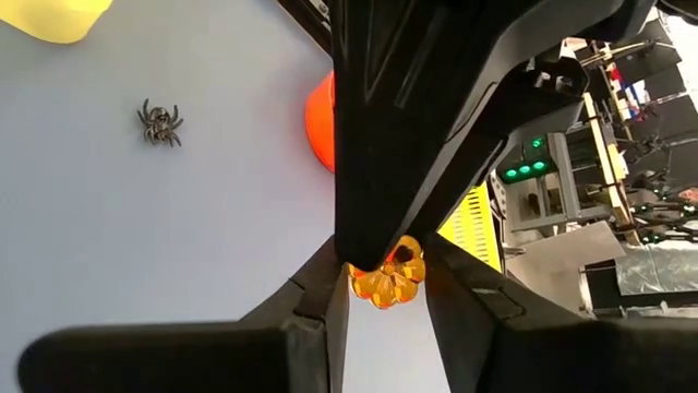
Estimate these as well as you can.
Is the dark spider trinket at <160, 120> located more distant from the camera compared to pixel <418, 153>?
Yes.
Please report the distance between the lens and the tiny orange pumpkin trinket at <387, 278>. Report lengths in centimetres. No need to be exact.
Approx. 10 cm.
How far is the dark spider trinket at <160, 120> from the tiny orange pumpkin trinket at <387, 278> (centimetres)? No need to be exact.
Approx. 20 cm.
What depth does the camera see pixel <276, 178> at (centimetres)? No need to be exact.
Approx. 29 cm.
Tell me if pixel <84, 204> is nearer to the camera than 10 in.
Yes.
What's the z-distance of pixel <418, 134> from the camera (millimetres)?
Approx. 74 mm.
